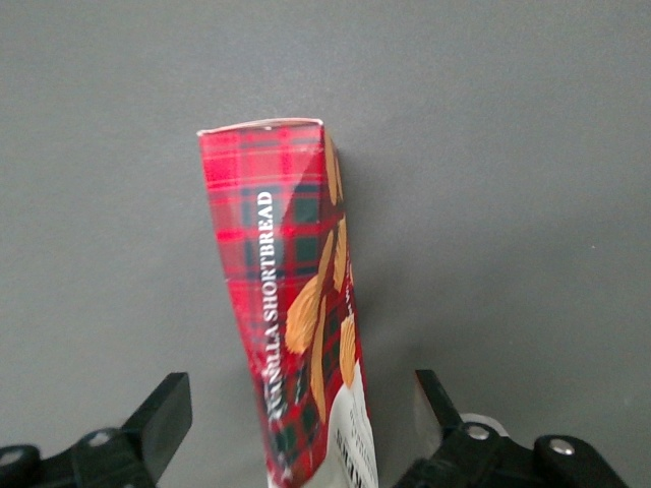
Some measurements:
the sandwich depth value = not in the image
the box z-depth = 128 mm
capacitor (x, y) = no capacitor in this image
